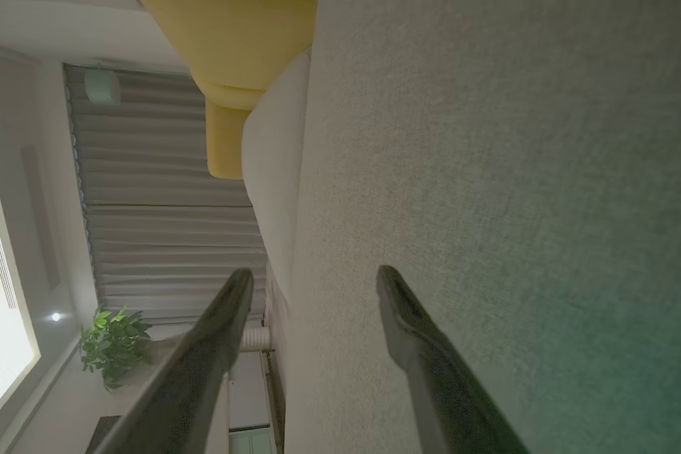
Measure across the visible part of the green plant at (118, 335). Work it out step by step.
Actual size: about 73.5 cm
Opposite edges: (89, 370), (139, 311)
Size in pixels = sqrt((139 - 89)^2 + (370 - 311)^2) = 77 px
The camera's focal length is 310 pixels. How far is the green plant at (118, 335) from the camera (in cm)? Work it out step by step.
Depth = focal length * actual size / size in pixels = 310 * 73.5 / 77 = 295.9 cm
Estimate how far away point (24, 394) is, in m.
2.76
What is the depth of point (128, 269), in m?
3.72
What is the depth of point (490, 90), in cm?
11.0
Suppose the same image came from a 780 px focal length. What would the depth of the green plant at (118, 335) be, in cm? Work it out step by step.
Depth = focal length * actual size / size in pixels = 780 * 73.5 / 77 = 744.5 cm
